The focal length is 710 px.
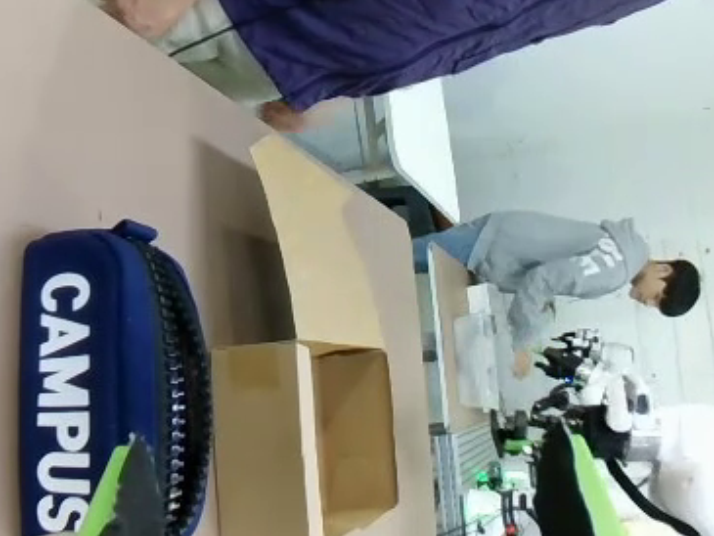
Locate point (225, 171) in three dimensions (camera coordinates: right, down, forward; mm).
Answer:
(-129, -96, 687)

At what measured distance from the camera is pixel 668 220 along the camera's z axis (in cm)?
341.5

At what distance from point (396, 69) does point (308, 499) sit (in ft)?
1.594

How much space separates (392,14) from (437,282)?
5.071ft

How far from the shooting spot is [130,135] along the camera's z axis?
542mm

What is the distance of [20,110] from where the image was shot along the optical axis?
42.6 centimetres

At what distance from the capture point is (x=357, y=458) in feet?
2.615

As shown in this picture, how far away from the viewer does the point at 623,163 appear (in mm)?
3513

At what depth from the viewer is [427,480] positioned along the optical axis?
1204mm

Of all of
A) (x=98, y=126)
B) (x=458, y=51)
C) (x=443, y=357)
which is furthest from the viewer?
(x=443, y=357)

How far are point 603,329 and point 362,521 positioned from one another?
305.0 centimetres

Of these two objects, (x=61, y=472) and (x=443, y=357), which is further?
(x=443, y=357)

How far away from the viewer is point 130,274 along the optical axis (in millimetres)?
390

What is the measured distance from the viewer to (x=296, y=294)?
0.605 meters

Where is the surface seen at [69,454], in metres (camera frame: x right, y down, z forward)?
(-0.164, 0.109, 0.375)

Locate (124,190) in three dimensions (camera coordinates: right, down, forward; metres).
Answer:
(-0.180, -0.059, 0.527)

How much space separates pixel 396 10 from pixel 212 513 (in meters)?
0.523

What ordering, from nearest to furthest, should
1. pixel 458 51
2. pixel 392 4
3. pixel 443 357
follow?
pixel 392 4
pixel 458 51
pixel 443 357

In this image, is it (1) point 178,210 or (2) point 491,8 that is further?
(2) point 491,8

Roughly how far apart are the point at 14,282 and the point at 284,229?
0.267 metres

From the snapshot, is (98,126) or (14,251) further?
(98,126)

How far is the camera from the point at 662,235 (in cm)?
342.0

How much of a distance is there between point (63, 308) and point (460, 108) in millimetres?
3390
